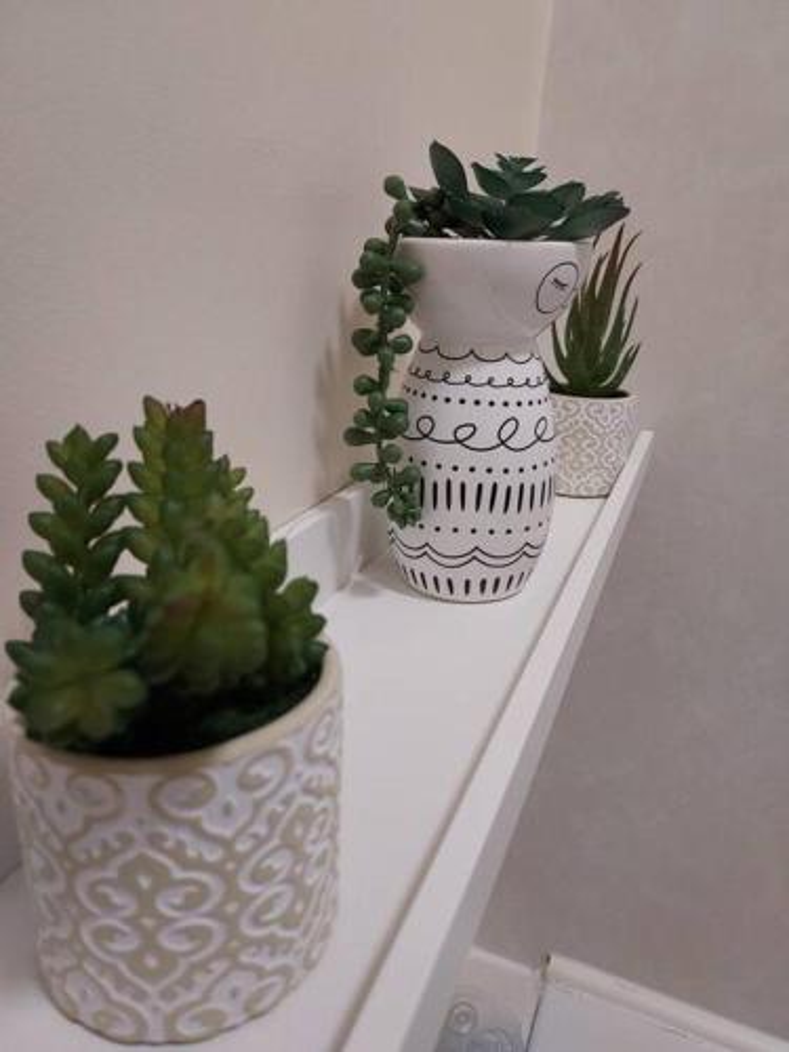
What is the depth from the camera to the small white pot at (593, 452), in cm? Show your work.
Edge pixels: (593, 397), (593, 499)
True span across the line of sight ≈ 8.3 cm
Apparent span = 499 - 397 = 102 px
Focal length ≈ 780 px
Distance from the camera = focal length * true span / apparent span = 780 * 8.3 / 102 = 63.5 cm
